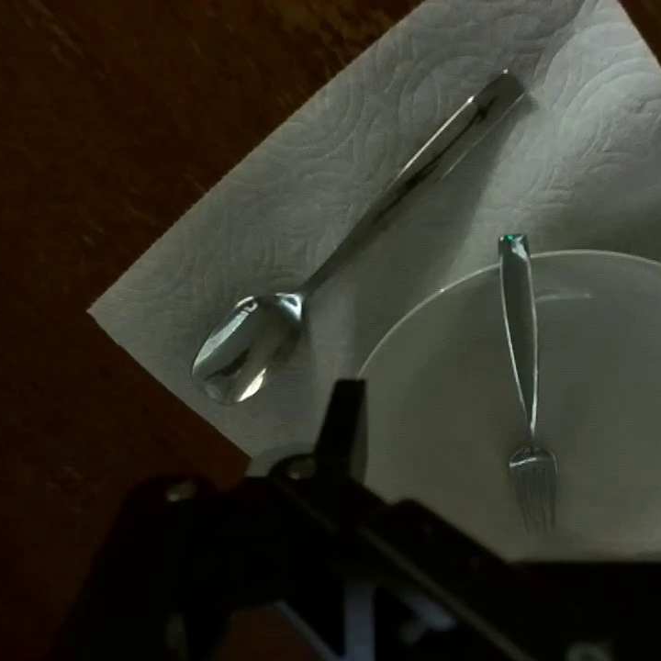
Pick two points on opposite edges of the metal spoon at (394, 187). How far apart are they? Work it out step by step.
True span ≈ 19.6 cm
Endpoints: (206, 392), (498, 75)
Span in pixels = sqrt((498 - 206)^2 + (392 - 75)^2) = 431 px
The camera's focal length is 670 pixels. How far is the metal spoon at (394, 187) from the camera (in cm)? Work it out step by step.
Distance = focal length * true span / span in pixels = 670 * 19.6 / 431 = 30.5 cm
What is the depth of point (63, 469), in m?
0.376
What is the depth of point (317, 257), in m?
0.319
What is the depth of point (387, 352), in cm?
31.1
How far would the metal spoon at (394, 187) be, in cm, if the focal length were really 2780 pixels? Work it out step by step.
Distance = focal length * true span / span in pixels = 2780 * 19.6 / 431 = 126.4 cm
